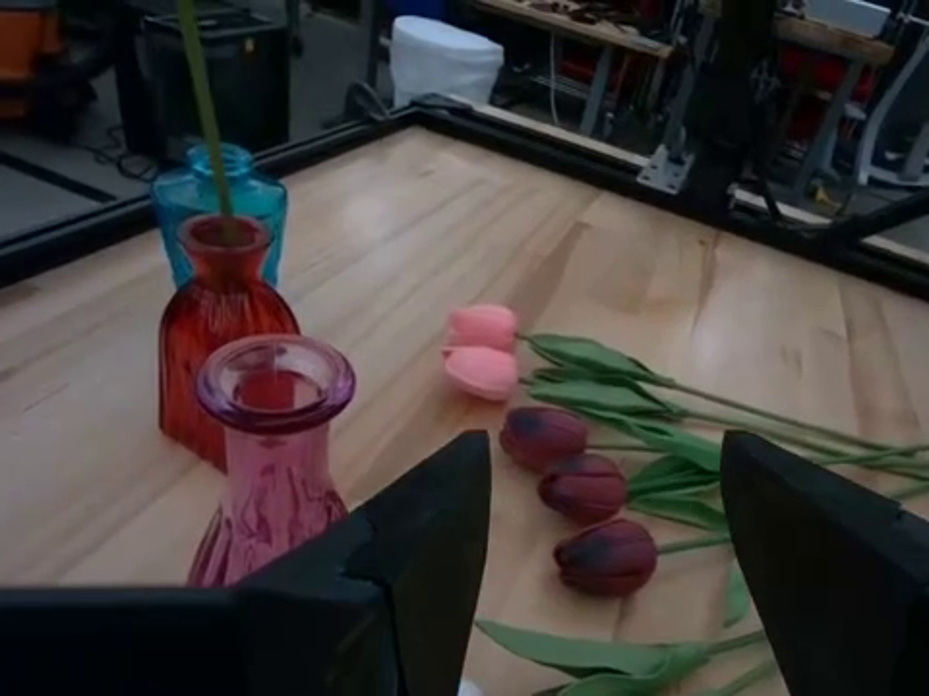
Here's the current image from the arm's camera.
(1) Suppose the pink vase @ (x=275, y=379) gets flicked horizontally so it crosses the whole picture before leaving. Does it go left or right?
Solution: right
(2) Were the pink vase @ (x=275, y=379) and the green leaf @ (x=680, y=509) swapped, would the camera then see the green leaf @ (x=680, y=509) to the left or right of the pink vase @ (x=275, y=379)?
Solution: left
(3) From the camera's angle, does the red vase @ (x=225, y=308) head right if it's pushed at the green stem @ (x=701, y=542)?
Solution: yes
(4) To swap the green leaf @ (x=680, y=509) and the red vase @ (x=225, y=308), which way should someone at the camera slide the red vase @ (x=225, y=308), right or left?
Solution: right
(5) Suppose a cable pulls the pink vase @ (x=275, y=379) and the green stem @ (x=701, y=542) toward the lens at the same speed. Does the pink vase @ (x=275, y=379) arrive first?
Solution: yes
(6) Is the claim 'the green stem @ (x=701, y=542) is not on the right side of the photo' correct?
Solution: no
